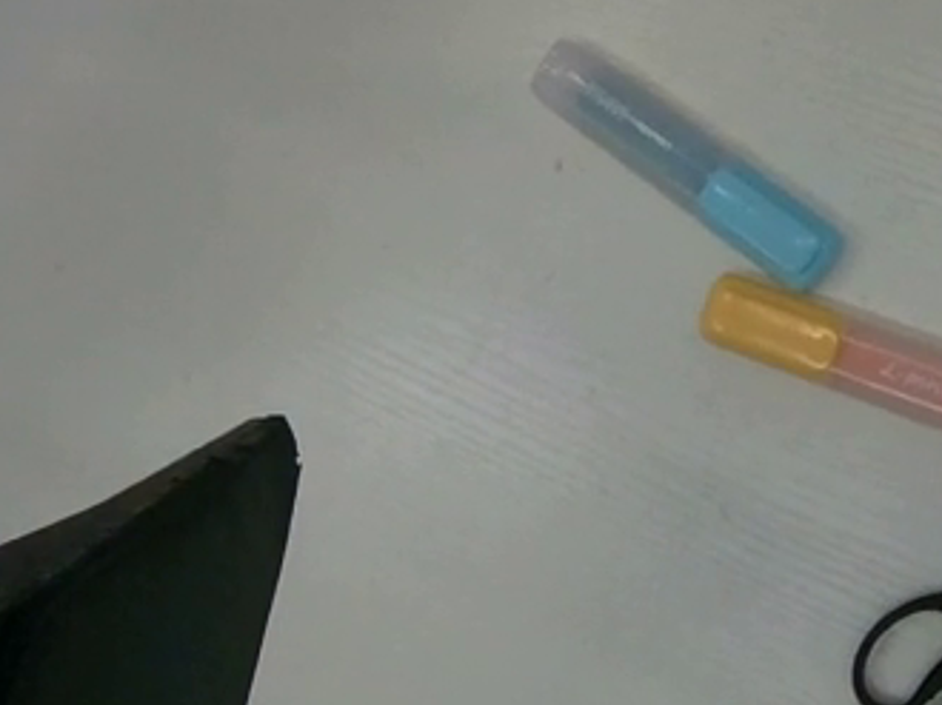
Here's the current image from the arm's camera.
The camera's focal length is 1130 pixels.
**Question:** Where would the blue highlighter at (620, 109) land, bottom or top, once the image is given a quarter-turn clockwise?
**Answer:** Bottom.

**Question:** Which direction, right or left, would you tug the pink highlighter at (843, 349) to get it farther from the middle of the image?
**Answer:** Right.

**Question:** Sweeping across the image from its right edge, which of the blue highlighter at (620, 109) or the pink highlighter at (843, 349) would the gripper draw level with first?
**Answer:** The pink highlighter.

